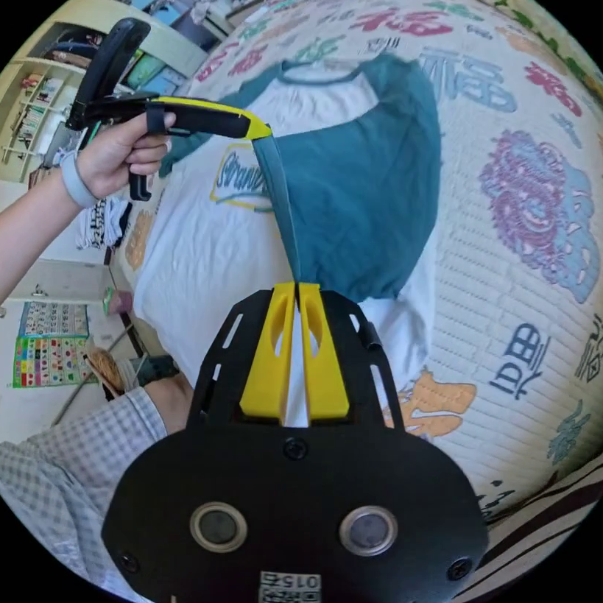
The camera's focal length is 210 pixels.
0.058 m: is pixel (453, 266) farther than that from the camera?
Yes.
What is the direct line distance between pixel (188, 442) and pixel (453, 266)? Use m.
0.196 m.
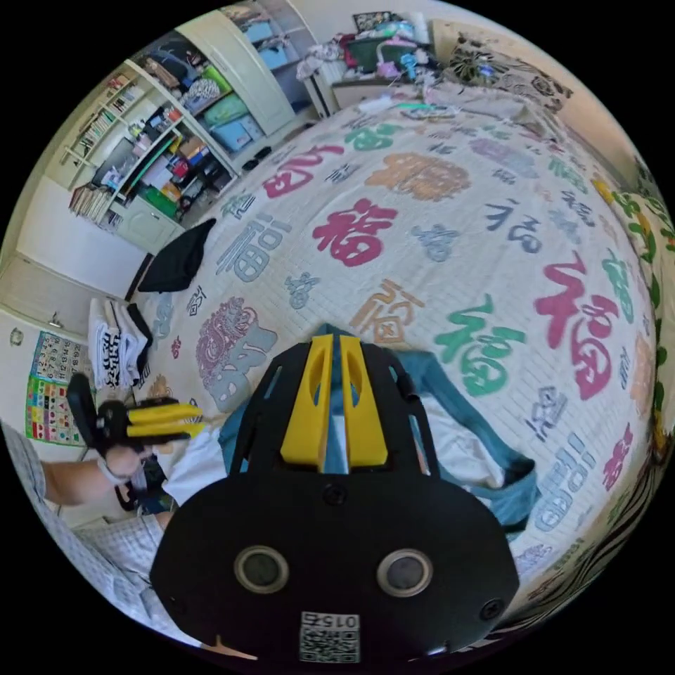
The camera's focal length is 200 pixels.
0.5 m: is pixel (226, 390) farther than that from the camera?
No.
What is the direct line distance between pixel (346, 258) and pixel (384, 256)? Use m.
0.050 m.
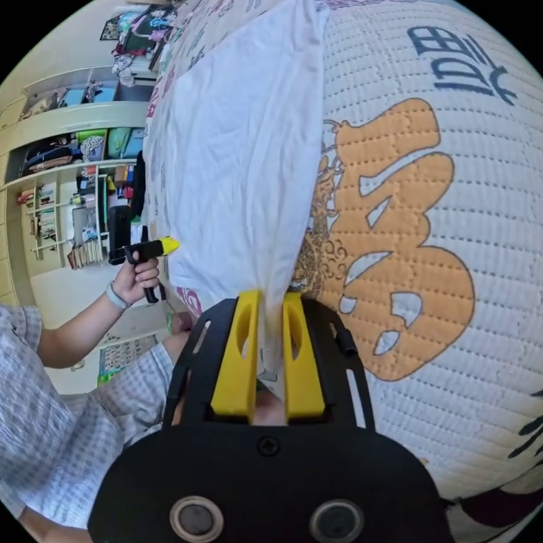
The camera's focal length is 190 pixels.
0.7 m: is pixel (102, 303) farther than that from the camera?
No.
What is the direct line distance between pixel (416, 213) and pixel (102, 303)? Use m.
0.523 m.
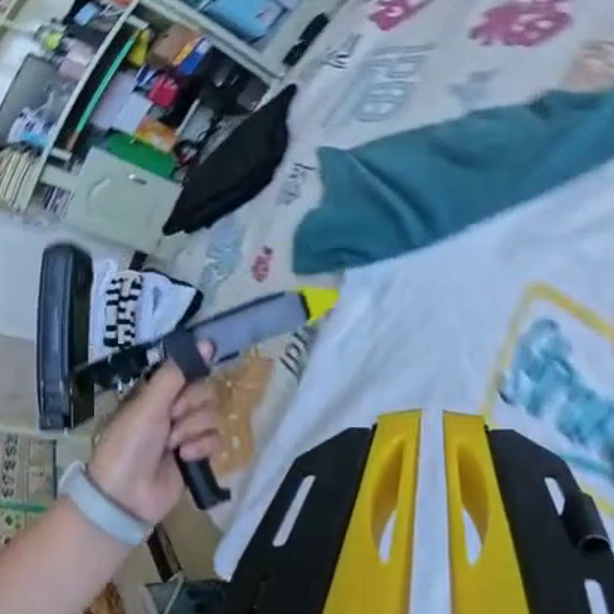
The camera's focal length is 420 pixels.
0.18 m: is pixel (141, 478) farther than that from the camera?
Yes.
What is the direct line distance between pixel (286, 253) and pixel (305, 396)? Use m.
0.181 m.
